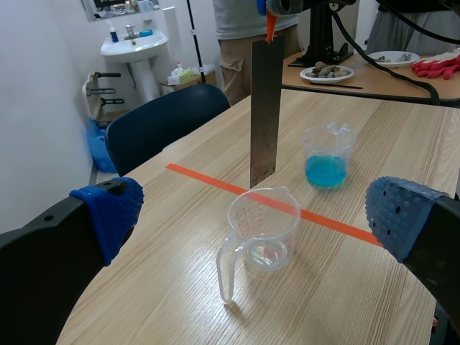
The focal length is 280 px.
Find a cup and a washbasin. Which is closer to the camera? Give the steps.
Cup: at (328, 144), depth ~ 55.0 cm
Washbasin: at (142, 48), depth ~ 233.8 cm
Compare the depths: 55.0 < 233.8
Closer to the camera: cup
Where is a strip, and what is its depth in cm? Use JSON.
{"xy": [346, 229], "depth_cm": 43.4}
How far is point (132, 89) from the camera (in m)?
2.654
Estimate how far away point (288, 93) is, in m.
0.933
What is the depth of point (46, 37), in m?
1.876
